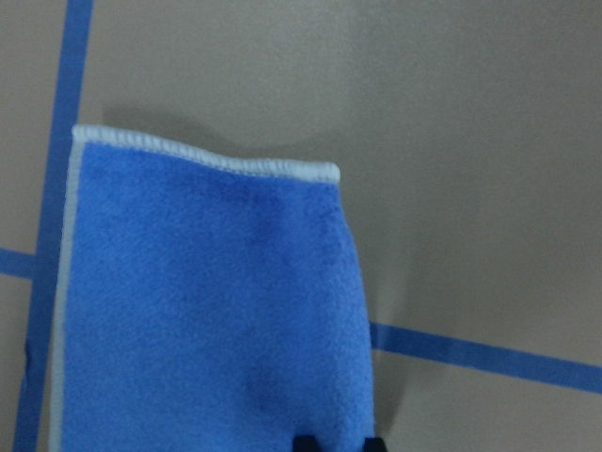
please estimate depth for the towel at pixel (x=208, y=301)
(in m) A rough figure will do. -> 0.15 m
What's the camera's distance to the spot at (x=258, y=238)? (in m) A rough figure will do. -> 0.15 m
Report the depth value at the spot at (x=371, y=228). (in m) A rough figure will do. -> 0.16 m
